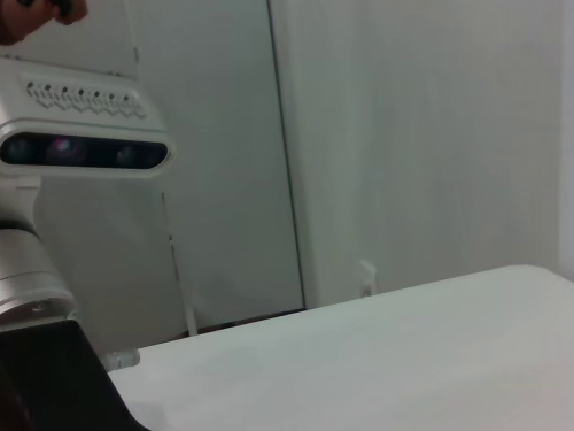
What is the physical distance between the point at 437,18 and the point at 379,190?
0.392 m

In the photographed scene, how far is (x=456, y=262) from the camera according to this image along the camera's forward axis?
1156 mm

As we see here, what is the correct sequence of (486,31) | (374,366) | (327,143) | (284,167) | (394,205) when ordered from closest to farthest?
1. (374,366)
2. (486,31)
3. (394,205)
4. (327,143)
5. (284,167)

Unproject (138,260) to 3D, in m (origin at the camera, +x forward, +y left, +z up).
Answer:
(1.816, 0.390, -0.118)

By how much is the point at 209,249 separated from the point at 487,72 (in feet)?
3.384

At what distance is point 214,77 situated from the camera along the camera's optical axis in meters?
1.712

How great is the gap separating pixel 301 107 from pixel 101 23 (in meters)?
0.508

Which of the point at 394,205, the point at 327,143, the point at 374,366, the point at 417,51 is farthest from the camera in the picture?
the point at 327,143

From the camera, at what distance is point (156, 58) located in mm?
1679

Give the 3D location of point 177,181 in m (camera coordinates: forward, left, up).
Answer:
(1.769, 0.280, 0.088)

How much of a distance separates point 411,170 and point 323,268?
0.574m

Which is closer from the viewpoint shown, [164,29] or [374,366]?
[374,366]

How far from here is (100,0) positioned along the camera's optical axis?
162.9cm

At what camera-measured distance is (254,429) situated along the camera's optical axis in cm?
49.4

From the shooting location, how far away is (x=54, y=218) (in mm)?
1760

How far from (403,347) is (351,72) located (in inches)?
34.38

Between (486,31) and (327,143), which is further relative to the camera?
(327,143)

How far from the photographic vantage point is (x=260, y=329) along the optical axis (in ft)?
2.132

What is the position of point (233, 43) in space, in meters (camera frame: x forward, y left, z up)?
(1.700, 0.130, 0.419)

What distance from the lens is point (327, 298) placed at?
1762mm

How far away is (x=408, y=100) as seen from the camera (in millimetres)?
1193

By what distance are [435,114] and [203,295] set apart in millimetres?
964
